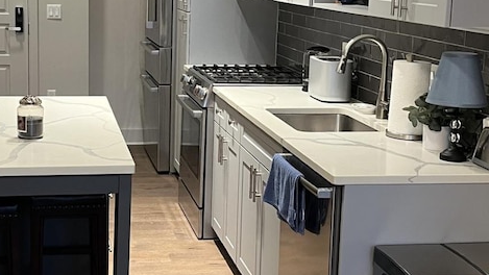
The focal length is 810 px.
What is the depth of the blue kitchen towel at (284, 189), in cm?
283.8
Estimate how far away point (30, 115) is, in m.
2.936
